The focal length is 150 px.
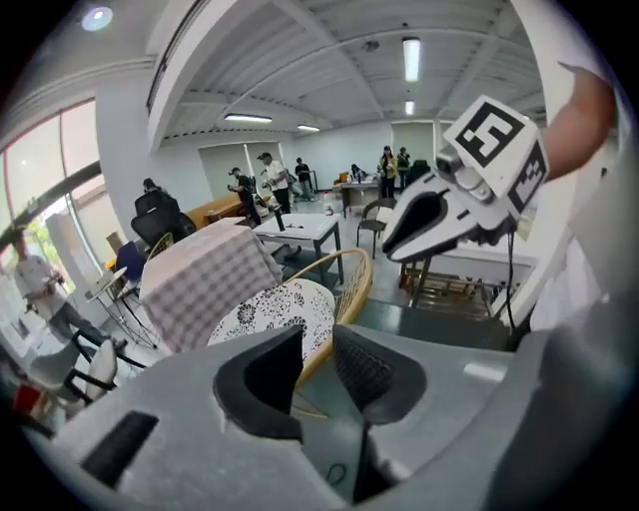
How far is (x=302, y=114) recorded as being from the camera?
336.9cm

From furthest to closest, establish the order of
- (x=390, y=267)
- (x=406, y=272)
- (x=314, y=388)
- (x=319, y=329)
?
1. (x=390, y=267)
2. (x=406, y=272)
3. (x=314, y=388)
4. (x=319, y=329)

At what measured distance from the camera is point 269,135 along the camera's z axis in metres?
4.531

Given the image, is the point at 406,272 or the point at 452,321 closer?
the point at 452,321

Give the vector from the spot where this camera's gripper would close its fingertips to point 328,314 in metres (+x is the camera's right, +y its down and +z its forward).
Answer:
(0.020, 0.140, 0.333)

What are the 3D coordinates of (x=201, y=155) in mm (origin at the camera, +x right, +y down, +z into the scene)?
(-3180, -2613, 2998)

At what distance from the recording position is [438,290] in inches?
37.55

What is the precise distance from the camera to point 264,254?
2.775ft

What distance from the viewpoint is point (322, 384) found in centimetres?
62.0

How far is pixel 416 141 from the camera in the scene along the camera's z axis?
398.8 centimetres

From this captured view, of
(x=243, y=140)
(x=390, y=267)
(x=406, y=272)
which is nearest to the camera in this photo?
(x=406, y=272)

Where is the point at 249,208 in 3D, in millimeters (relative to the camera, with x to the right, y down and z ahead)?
(-1742, -1094, 3441)

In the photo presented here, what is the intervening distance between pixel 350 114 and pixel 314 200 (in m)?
3.287

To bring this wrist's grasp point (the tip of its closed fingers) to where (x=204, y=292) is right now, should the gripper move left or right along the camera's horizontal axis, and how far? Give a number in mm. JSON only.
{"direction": "left", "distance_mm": 548}

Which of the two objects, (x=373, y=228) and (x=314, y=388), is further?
(x=373, y=228)

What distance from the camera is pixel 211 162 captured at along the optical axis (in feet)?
10.774

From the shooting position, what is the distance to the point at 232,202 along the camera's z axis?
387.5 cm

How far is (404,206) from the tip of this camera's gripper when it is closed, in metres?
0.162

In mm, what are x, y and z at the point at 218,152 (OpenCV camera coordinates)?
(-2905, -2872, 3356)

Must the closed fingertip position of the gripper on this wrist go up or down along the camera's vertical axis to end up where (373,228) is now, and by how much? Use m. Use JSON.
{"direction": "up", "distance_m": 0.357}

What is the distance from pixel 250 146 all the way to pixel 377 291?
5572 millimetres

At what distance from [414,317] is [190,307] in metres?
1.247

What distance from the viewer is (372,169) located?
5030mm

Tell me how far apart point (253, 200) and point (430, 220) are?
3.918 metres

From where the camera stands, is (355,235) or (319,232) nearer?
(319,232)

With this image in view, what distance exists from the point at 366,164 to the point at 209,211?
213.56 inches

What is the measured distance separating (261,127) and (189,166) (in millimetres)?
2584
